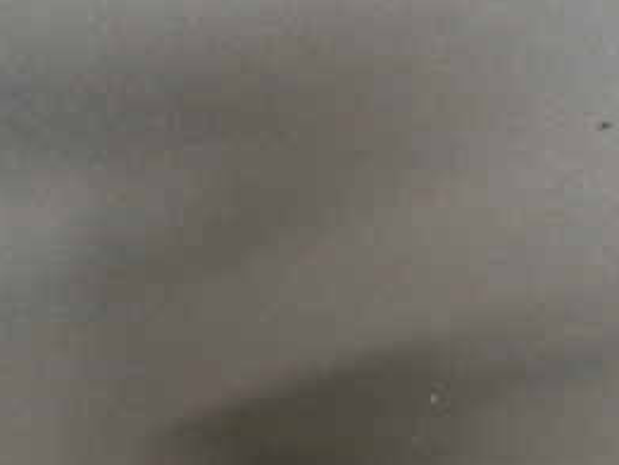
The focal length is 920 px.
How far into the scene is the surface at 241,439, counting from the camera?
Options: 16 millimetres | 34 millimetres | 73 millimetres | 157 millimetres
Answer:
157 millimetres
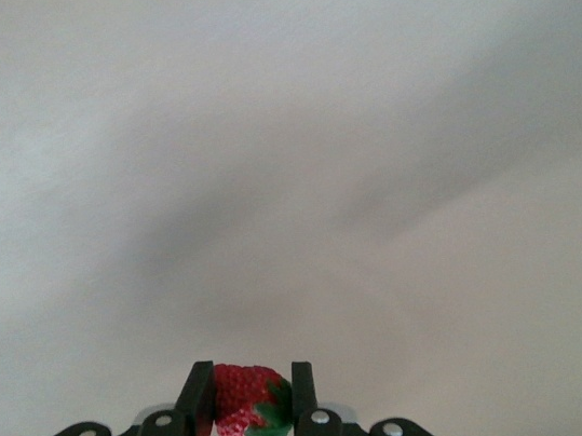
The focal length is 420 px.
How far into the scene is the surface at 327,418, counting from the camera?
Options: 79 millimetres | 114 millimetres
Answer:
114 millimetres
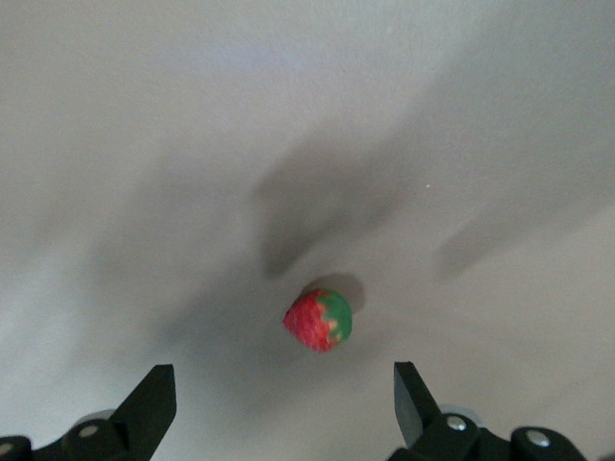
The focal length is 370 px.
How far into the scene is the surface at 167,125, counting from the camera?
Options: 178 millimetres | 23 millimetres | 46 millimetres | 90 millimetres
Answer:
178 millimetres
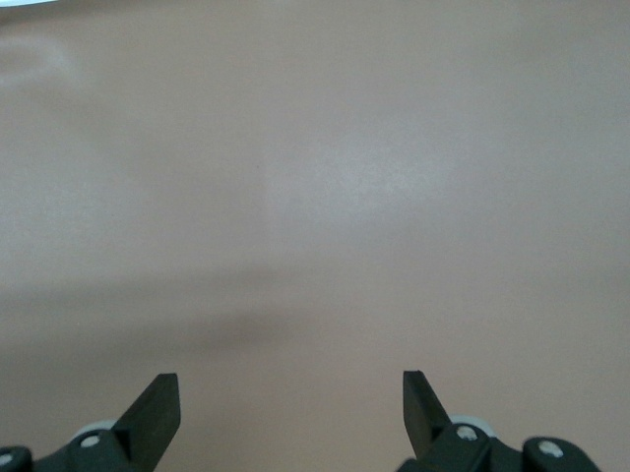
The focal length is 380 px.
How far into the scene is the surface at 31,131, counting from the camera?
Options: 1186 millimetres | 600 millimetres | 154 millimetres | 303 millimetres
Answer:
600 millimetres
